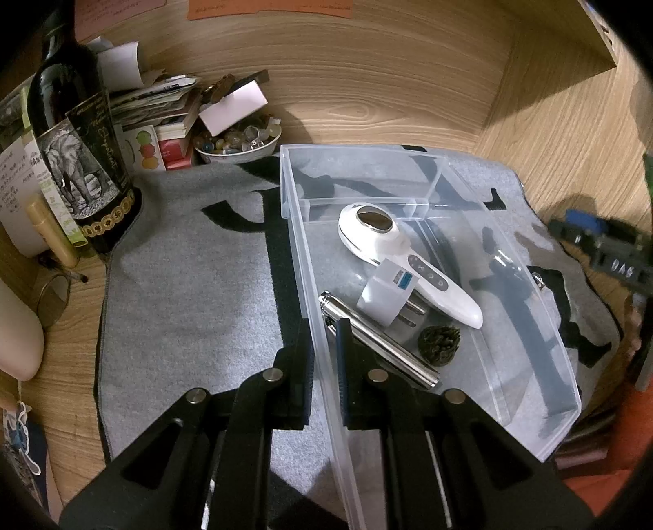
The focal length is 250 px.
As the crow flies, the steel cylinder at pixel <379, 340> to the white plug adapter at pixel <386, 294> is 3.2 cm.
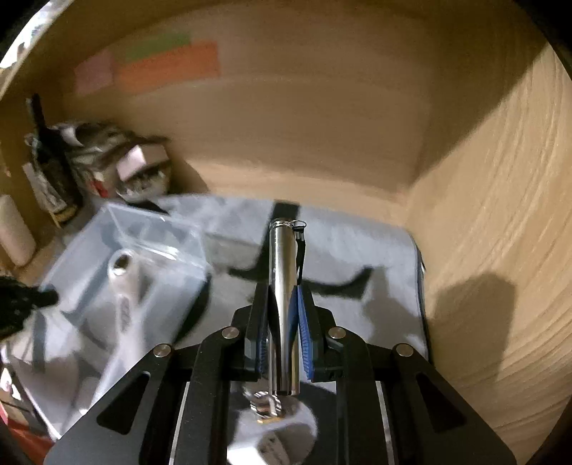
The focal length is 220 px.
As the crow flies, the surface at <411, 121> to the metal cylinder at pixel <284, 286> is 32.4 cm.
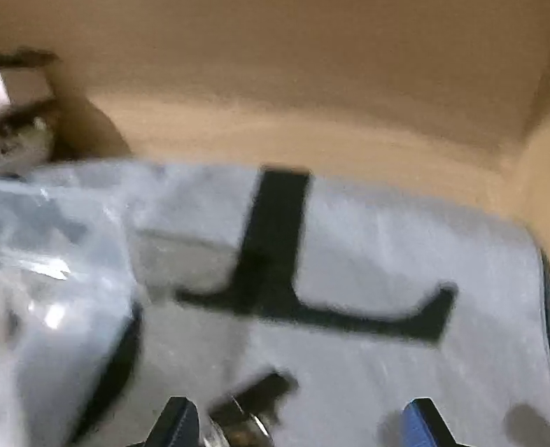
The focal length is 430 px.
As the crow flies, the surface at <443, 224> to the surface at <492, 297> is 6.4 cm.
